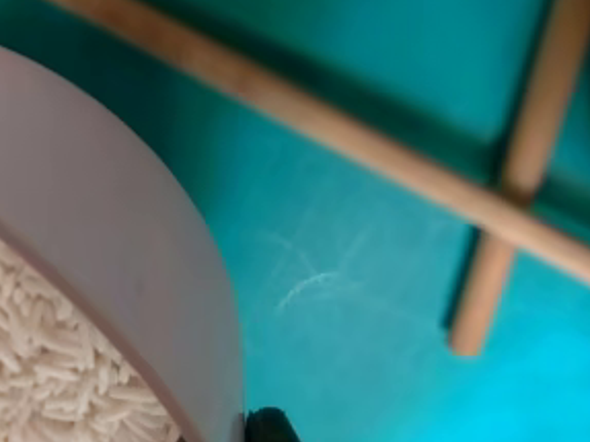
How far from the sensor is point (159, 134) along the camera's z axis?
0.128 metres

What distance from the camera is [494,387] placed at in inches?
6.39

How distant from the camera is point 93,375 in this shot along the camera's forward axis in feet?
0.361

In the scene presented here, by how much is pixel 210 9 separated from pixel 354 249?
0.057 metres

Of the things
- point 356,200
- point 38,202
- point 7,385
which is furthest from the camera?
point 356,200

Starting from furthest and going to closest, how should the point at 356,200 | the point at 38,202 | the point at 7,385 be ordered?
the point at 356,200, the point at 7,385, the point at 38,202

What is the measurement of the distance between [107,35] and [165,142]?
23 mm

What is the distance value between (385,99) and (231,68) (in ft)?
0.097

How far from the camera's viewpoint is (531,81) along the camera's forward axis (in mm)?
120

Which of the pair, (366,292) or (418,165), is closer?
(418,165)

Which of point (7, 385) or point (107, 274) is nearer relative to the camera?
point (107, 274)

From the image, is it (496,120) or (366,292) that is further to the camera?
(366,292)

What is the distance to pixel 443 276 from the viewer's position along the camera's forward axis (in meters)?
0.145

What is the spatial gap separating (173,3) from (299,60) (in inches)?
0.97

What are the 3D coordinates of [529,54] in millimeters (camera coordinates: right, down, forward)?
(41, -30, 121)

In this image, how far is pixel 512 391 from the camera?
0.163m

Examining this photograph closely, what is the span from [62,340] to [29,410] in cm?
1.6

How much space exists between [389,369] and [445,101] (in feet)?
0.216

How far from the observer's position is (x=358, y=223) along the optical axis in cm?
13.9

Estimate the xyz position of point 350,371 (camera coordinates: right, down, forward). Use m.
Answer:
(0.013, 0.035, 0.160)

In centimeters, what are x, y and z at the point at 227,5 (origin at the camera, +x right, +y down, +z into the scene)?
(-1.2, -3.8, 11.6)

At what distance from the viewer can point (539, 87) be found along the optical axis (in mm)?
119

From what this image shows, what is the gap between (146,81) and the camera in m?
0.123
